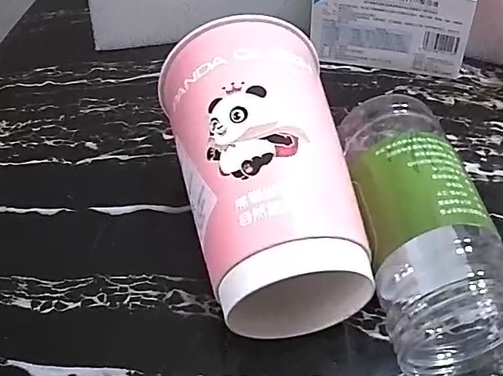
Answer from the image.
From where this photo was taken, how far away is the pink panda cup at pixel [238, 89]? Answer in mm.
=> 202mm
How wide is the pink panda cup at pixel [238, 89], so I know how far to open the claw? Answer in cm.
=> 7cm
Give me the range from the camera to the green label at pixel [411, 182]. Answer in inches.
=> 8in
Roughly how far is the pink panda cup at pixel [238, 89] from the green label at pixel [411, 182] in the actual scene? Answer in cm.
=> 8cm
